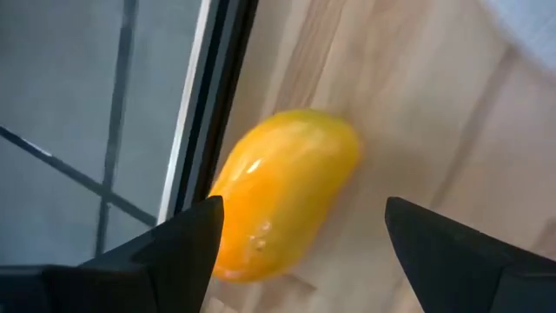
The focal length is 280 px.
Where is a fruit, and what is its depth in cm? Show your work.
Pixel: (292, 160)
Endpoints: (223, 279), (319, 112)
Apparent size = √((319 - 223)² + (279 - 112)²) = 193 px
Physical size ≈ 9.6 cm
Distance from the camera = focal length · physical size / apparent size = 280 · 9.6 / 193 = 13.9 cm
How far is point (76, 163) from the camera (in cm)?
150.2
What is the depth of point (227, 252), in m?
0.136
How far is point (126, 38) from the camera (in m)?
1.214
